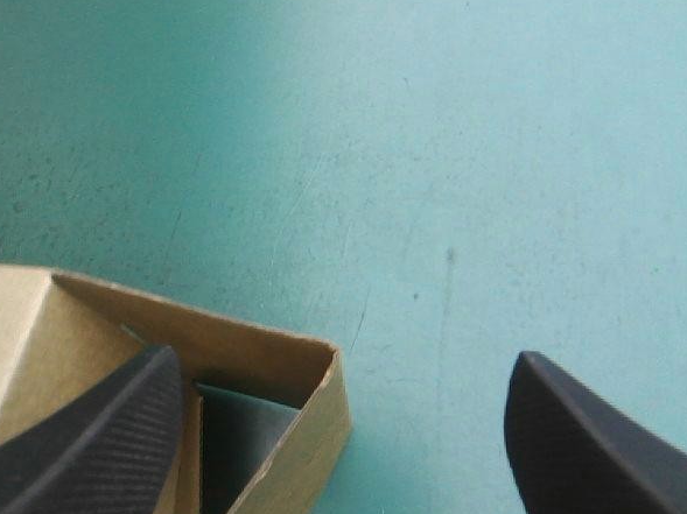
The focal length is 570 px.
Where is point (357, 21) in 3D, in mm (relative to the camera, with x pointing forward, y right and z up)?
(459, 11, 189)

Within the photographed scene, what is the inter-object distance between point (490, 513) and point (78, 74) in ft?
1.397

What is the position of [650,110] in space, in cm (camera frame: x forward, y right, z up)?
(42.4, 22.4, 10.8)

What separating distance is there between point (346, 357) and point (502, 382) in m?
0.097

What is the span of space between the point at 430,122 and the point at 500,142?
0.053 meters

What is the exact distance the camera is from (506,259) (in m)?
0.389

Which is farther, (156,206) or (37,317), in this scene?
(156,206)

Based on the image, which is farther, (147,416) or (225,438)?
(225,438)

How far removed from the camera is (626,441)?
87 mm

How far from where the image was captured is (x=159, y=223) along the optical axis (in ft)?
1.329

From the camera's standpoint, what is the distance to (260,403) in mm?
362

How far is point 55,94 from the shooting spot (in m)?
0.443

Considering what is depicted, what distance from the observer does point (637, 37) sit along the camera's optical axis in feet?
1.460

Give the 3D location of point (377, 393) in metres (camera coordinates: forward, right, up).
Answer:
(0.363, 0.021, -0.085)

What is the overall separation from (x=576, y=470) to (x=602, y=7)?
46.2cm

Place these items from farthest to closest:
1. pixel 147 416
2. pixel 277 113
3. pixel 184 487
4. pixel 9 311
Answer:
pixel 277 113
pixel 184 487
pixel 9 311
pixel 147 416

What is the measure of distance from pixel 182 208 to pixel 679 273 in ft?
1.108

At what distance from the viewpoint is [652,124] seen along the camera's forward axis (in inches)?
16.53

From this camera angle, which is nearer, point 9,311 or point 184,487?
point 9,311

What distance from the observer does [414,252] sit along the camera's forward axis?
0.393 meters

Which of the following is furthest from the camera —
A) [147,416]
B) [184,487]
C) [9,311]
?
[184,487]

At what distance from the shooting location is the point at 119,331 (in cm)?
25.5

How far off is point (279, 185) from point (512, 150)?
17.0cm
